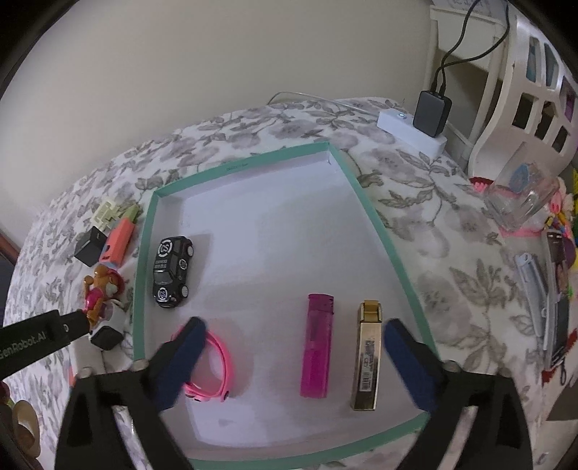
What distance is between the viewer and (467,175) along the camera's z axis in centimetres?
26.2

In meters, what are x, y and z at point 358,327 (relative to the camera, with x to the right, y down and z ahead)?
(0.050, 0.056, 0.160)

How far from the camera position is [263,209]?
23.4cm

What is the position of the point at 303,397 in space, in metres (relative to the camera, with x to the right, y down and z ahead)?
(0.008, 0.107, 0.143)

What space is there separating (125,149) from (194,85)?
0.25m

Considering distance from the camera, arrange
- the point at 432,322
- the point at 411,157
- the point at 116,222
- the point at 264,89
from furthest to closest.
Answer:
the point at 264,89 > the point at 411,157 > the point at 116,222 > the point at 432,322

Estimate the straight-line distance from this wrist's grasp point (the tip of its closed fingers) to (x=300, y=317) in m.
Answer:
0.05

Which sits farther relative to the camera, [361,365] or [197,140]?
[197,140]

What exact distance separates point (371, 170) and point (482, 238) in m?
0.17

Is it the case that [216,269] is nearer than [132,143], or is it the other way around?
[216,269]

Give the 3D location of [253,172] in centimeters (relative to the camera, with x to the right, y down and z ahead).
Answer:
(-4.9, -10.2, 25.8)

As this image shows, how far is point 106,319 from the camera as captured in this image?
0.517ft

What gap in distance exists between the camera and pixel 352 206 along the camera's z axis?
225mm

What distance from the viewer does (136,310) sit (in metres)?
0.16

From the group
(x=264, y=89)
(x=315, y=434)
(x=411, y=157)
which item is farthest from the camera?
(x=264, y=89)

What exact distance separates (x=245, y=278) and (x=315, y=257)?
2.60 inches

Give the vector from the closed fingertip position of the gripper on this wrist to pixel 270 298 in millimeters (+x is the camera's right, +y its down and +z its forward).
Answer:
(-20, 0, 56)

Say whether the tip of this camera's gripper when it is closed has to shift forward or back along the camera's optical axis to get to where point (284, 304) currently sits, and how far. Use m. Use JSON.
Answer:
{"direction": "forward", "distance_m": 0.052}

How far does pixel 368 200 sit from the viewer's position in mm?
194

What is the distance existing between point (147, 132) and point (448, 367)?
0.63 metres

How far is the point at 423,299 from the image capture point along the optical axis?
172mm

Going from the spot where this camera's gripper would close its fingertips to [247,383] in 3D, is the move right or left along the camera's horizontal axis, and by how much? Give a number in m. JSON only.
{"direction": "left", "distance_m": 0.037}

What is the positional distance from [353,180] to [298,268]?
106 mm

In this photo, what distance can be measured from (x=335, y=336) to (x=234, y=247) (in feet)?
0.41

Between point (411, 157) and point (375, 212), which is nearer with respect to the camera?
point (375, 212)

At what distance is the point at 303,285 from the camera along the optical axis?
0.19 m

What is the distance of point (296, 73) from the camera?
349mm
